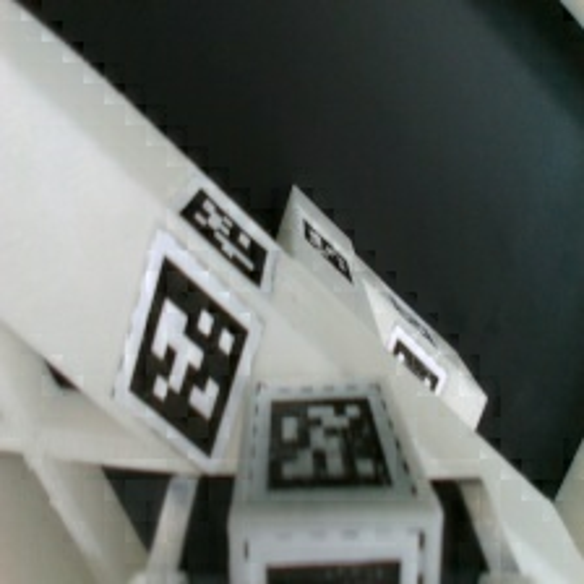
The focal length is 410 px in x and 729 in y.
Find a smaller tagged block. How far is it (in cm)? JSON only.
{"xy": [329, 488], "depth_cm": 6.2}
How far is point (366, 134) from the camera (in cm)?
17.9
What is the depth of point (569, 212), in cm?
18.5
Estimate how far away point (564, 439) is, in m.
0.206
